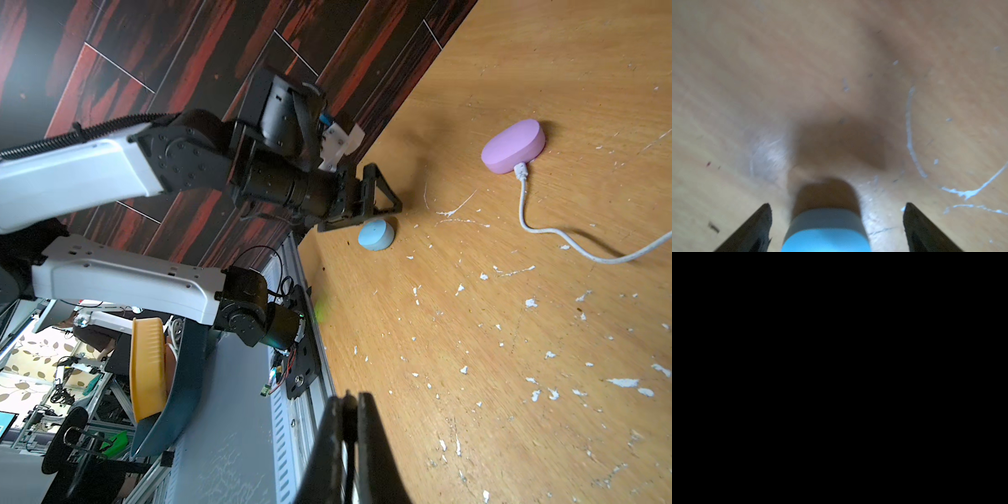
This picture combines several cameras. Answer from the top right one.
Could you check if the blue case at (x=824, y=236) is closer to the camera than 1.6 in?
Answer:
no
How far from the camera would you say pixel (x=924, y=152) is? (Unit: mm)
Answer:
about 119 mm
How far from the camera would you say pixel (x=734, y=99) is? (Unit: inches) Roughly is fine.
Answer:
about 4 in
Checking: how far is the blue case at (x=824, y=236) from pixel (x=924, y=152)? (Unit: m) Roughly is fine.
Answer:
about 0.09 m
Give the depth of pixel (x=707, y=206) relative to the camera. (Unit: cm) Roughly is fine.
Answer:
about 11 cm
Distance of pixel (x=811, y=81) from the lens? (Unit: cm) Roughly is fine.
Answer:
about 10 cm
